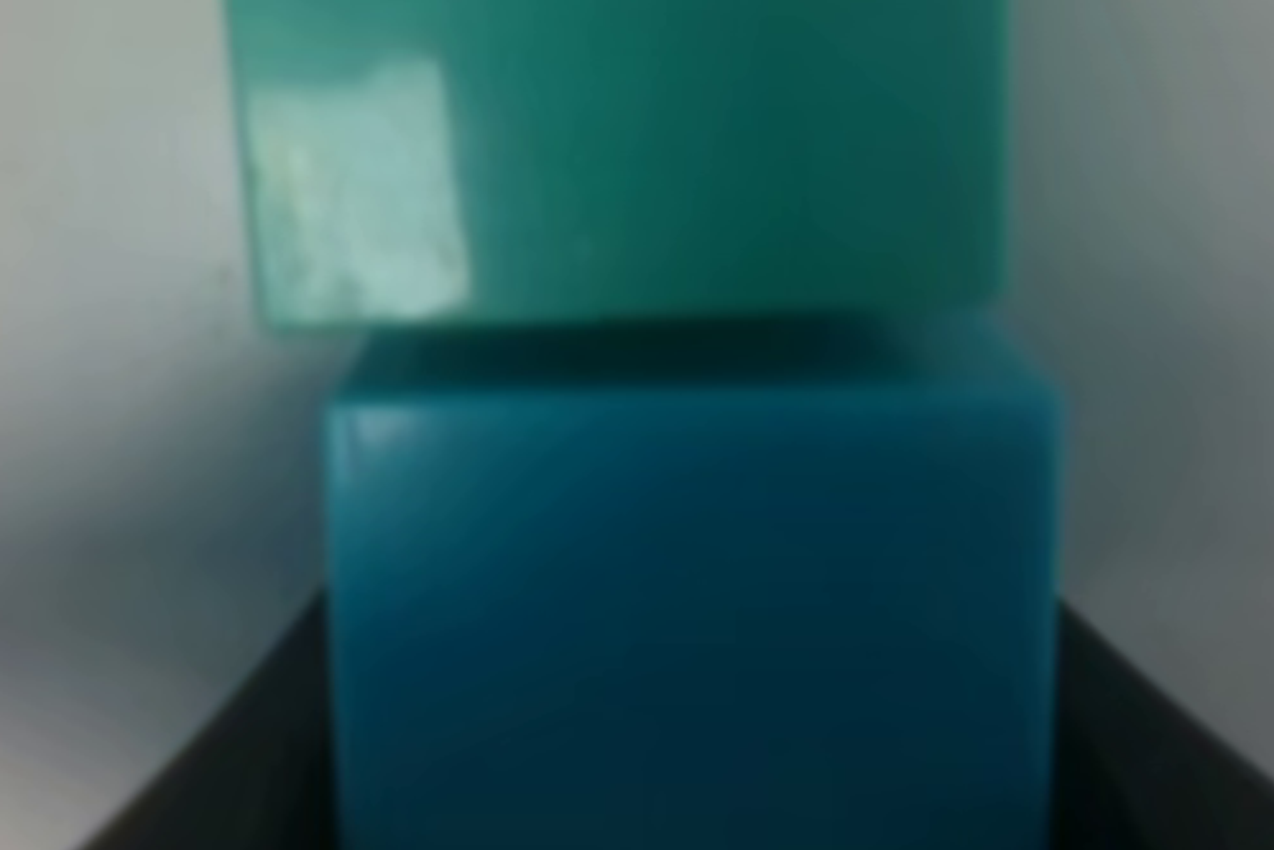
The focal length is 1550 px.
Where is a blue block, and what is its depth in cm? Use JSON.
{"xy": [693, 596], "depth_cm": 9.0}
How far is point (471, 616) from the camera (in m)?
0.091
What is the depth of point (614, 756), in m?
0.092
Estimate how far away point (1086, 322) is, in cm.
11.6
